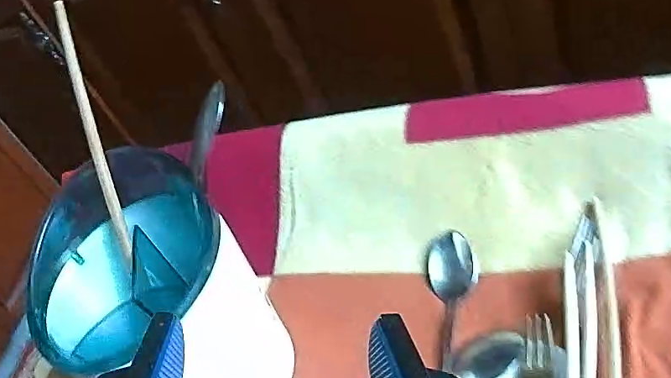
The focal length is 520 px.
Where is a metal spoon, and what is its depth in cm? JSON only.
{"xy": [210, 118], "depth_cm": 22.7}
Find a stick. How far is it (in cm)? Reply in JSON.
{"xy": [126, 244], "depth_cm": 28.4}
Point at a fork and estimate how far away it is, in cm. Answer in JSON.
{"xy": [536, 372], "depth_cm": 22.4}
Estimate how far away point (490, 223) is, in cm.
29.1
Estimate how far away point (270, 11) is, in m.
0.756
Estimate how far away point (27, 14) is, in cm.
89.9
